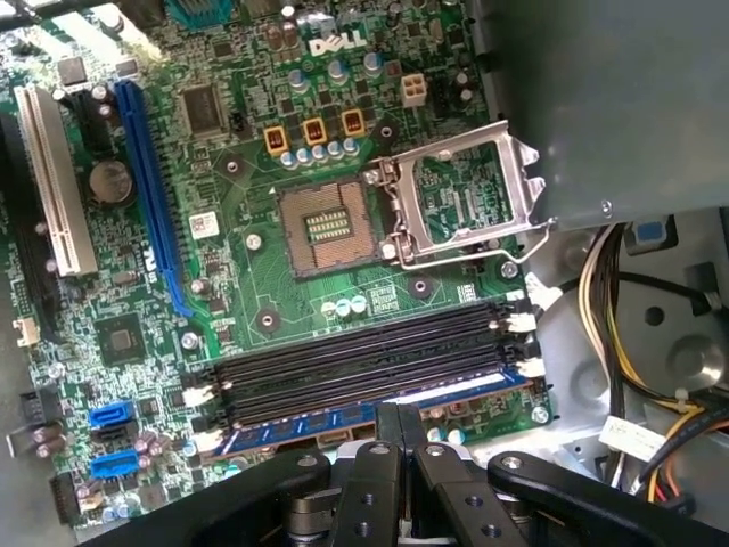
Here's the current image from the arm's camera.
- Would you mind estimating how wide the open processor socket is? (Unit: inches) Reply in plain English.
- Around 1.6 inches, I'd say.
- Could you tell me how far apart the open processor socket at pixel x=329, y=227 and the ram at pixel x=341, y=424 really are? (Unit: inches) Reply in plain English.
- The distance is about 3.5 inches.
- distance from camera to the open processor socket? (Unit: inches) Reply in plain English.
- The open processor socket sits about 8.5 inches away.
